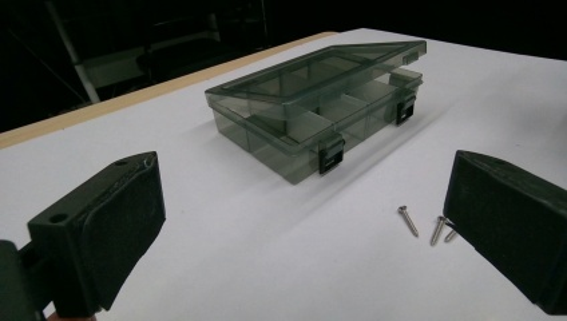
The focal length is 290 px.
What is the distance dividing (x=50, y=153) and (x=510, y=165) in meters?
0.38

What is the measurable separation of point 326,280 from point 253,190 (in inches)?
3.83

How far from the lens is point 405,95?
0.29 meters

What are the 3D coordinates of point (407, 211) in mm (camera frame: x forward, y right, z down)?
(212, 92, 38)

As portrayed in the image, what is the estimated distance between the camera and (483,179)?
0.252 ft

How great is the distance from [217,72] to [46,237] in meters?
0.50

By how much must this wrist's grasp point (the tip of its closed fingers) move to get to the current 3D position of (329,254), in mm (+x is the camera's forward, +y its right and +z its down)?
(77, 20, 55)

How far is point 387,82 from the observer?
0.35 metres

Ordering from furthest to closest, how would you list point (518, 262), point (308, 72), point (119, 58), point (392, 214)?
point (119, 58), point (308, 72), point (392, 214), point (518, 262)

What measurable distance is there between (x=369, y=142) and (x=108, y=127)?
298 mm

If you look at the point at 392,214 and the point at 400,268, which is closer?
the point at 400,268

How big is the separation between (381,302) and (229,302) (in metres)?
0.09

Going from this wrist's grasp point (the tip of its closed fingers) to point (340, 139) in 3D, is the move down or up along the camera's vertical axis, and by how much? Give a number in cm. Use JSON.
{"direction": "up", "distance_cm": 2.4}

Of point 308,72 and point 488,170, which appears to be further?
point 308,72

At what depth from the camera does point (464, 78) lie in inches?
15.89

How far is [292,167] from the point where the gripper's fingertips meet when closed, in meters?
0.12

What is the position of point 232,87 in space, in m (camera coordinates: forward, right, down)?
(0.305, -0.053, -0.076)

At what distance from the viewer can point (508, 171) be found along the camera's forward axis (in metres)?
0.08

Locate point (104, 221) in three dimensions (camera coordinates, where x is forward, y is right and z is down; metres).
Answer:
(0.063, -0.039, 0.014)

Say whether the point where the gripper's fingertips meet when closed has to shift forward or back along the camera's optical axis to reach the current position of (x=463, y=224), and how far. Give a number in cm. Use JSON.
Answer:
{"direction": "back", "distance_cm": 2.8}

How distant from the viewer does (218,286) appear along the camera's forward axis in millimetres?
175

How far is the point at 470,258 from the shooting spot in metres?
0.18

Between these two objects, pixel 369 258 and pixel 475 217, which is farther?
pixel 369 258

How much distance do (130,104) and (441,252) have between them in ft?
1.43

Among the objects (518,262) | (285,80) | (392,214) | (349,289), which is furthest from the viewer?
(285,80)

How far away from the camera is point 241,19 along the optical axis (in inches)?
66.33

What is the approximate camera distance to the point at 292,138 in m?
0.30
